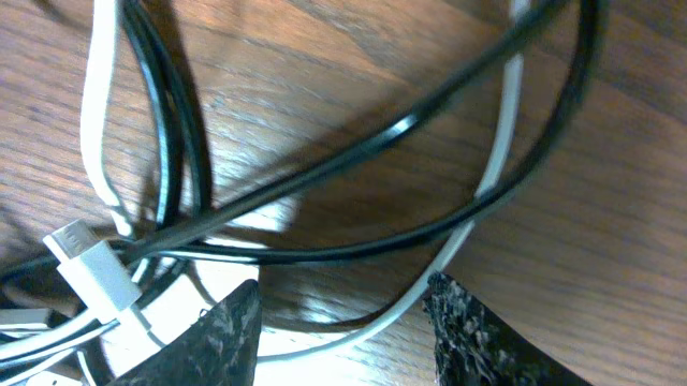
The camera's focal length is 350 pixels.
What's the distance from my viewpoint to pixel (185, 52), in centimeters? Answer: 8.9cm
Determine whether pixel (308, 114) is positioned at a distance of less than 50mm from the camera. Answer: no
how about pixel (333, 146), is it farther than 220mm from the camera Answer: no
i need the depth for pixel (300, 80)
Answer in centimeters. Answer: 8.8cm
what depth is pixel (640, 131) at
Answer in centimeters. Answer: 8.6cm
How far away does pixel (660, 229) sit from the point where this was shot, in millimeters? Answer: 90mm
